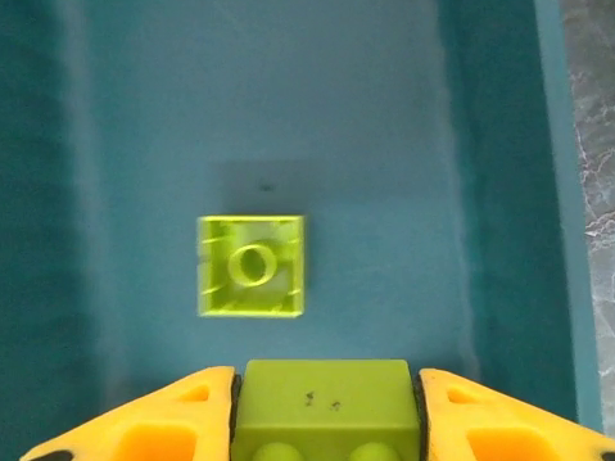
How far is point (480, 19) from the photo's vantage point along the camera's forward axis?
0.14 meters

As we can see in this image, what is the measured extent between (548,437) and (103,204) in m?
0.17

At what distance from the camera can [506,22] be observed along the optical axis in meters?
0.13

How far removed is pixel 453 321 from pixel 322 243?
54 millimetres

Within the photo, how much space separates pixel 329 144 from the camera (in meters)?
0.18

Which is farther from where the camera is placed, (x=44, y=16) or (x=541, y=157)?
(x=44, y=16)

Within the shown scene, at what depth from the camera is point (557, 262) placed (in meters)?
0.12

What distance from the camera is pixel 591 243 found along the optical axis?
6.83 inches

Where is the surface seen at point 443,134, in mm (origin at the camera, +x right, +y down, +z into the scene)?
(48, -34, 174)

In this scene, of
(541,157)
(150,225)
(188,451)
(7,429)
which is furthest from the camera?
(150,225)

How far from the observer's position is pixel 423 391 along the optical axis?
0.08 m

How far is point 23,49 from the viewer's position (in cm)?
16.5

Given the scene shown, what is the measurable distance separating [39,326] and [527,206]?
0.16 meters

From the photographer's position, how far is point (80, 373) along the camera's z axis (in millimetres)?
188

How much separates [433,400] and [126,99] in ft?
0.51

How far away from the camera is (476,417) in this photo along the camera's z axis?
0.07 m

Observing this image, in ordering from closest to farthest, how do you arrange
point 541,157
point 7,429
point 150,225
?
point 541,157, point 7,429, point 150,225

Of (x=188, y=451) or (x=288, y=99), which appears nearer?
(x=188, y=451)

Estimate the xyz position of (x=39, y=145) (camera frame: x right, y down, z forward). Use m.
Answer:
(-0.090, -0.029, 0.171)

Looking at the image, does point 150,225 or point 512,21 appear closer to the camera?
point 512,21

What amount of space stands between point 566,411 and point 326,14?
0.14m

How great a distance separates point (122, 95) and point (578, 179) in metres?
0.15

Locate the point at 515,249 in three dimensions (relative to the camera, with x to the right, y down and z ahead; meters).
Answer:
(0.061, 0.006, 0.144)
